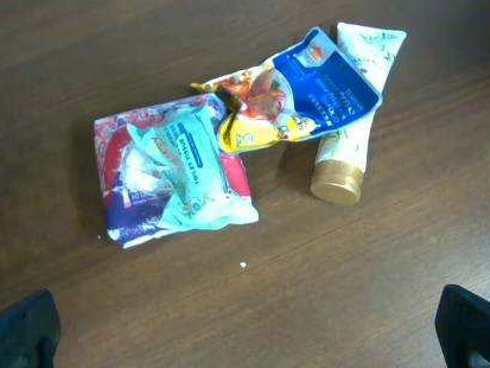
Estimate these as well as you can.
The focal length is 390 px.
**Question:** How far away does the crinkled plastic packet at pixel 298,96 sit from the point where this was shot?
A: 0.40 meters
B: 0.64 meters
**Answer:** A

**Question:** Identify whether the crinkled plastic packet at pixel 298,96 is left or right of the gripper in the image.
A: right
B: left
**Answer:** A

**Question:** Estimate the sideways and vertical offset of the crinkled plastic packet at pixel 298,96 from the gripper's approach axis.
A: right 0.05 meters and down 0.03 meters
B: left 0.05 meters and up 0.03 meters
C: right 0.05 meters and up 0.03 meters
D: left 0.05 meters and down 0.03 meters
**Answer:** A

